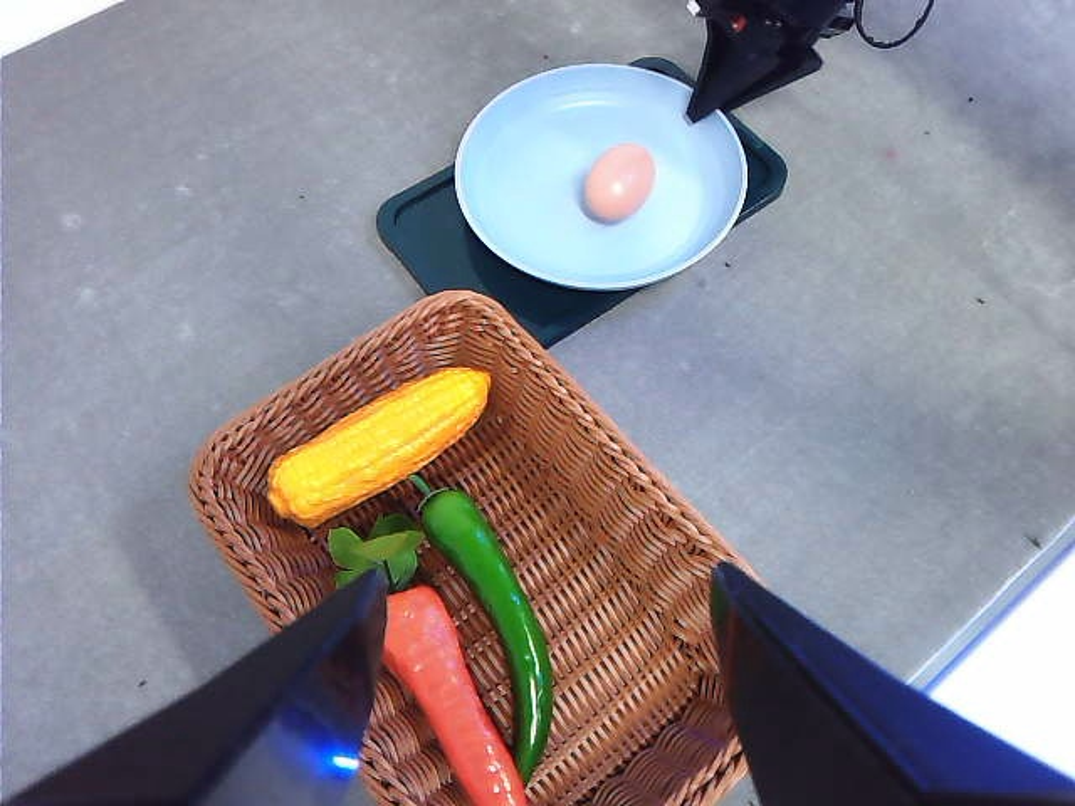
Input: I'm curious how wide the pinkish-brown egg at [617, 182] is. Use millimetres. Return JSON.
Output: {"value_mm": 60}
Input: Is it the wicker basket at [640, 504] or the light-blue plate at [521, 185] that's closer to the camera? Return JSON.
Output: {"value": "wicker basket"}
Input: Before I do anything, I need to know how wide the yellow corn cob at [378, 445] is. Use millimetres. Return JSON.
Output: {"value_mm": 47}
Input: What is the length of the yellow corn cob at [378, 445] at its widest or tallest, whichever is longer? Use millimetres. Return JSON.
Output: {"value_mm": 139}
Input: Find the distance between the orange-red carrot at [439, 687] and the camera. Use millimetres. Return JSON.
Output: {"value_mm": 373}
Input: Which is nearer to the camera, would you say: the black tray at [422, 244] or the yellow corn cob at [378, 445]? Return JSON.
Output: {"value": "yellow corn cob"}
